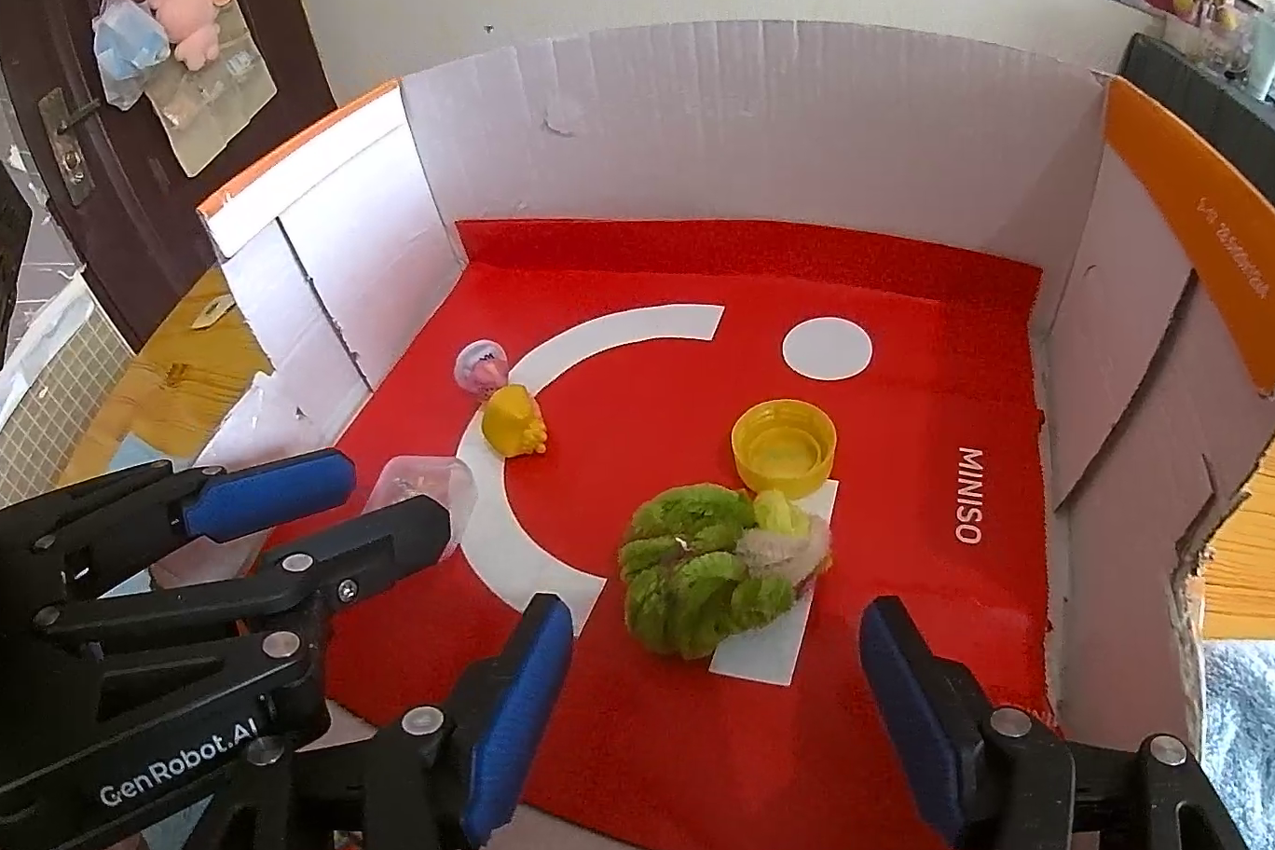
[INFO] the lettuce toy at (714, 565) width, estimated: 49 millimetres
